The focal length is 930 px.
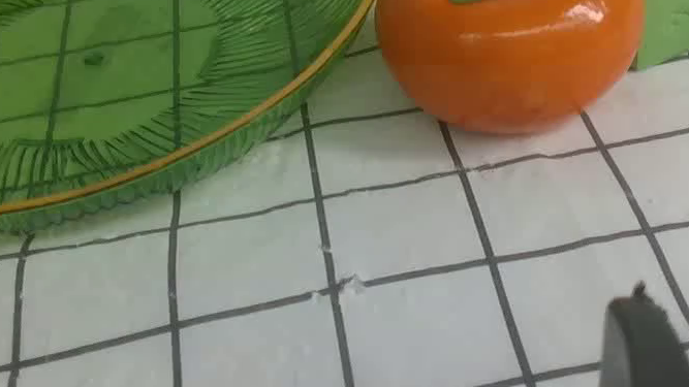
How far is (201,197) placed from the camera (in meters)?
0.319

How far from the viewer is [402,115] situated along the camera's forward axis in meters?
0.334

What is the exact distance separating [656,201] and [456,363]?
0.276ft

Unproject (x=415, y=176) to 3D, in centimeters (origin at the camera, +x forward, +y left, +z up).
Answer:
(31.0, -2.4, 0.5)

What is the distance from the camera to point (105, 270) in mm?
301

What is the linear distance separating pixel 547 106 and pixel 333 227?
7.7cm

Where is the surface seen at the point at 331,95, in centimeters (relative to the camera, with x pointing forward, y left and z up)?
(34.8, 0.5, 3.7)

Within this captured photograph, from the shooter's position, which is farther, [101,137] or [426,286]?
[101,137]

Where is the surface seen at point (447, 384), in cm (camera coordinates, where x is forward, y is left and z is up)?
(25.4, -2.8, -5.1)

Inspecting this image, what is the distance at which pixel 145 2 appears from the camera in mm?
412

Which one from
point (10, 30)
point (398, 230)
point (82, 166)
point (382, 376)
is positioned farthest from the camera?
point (10, 30)

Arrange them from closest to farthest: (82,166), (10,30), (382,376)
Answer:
(382,376) → (82,166) → (10,30)

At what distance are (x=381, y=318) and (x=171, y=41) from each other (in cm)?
17.3

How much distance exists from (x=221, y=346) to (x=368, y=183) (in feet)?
0.244

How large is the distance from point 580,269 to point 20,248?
0.590 ft

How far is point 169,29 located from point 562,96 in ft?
0.602

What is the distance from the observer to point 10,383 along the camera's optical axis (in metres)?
0.276

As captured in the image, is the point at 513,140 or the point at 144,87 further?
the point at 144,87

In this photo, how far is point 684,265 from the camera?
269mm

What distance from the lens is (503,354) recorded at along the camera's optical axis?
258 millimetres

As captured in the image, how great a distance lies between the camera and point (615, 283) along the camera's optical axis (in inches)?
10.56

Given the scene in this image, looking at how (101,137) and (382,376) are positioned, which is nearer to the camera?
(382,376)

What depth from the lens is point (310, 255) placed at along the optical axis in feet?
0.962
